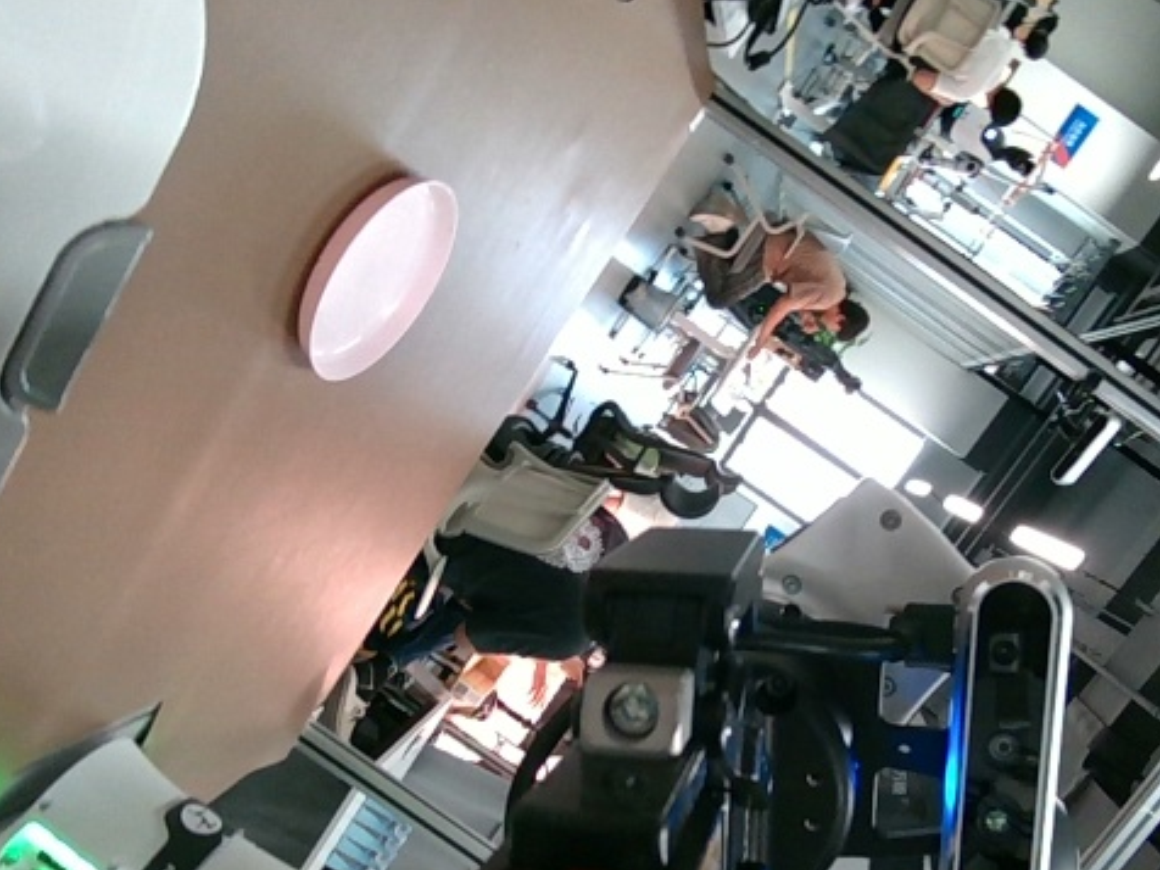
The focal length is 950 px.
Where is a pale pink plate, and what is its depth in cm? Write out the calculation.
Pixel: (378, 271)
Edge pixels: (314, 366), (436, 184)
Size in the image = √((436 − 314)² + (366 − 184)²) = 219 px
Actual size ≈ 17.7 cm
Depth = focal length × actual size ÷ size in the image = 950 × 17.7 ÷ 219 = 76.8 cm
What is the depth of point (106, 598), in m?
0.719
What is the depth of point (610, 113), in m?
1.039
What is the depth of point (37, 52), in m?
0.223
